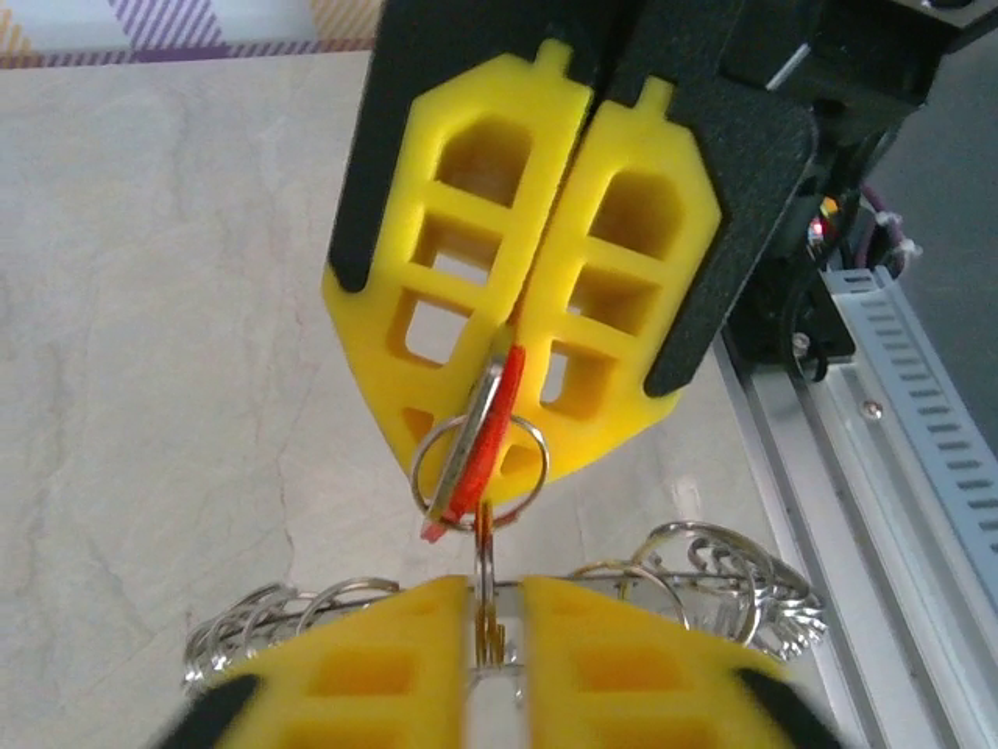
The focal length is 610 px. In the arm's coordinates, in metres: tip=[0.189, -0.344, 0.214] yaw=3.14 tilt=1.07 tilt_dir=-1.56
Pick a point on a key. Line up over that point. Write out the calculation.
Key: at (488, 431)
Spot straight below the gripper: (505, 732)
Gap right in the image: about 0.000 m
Gap up in the image: about 0.016 m
Image right, in the arm's axes = (cos(yaw), sin(yaw)) = (cos(3.14), sin(3.14)) = (-1.000, 0.002)
Image up, in the arm's axes = (-sin(yaw), cos(yaw)) = (-0.002, -1.000)
Move = gap right * image right + gap up * image up = 0.000 * (-1.000, 0.002) + 0.016 * (-0.002, -1.000) = (0.000, -0.016) m
Goal = tip + move = (0.189, -0.344) + (0.000, -0.016) = (0.189, -0.360) m
Length of the move = sqrt(0.000^2 + (-0.016)^2) = 0.016 m
Lined up before the move (within 0.02 m)? 0.016 < 0.02, so yes
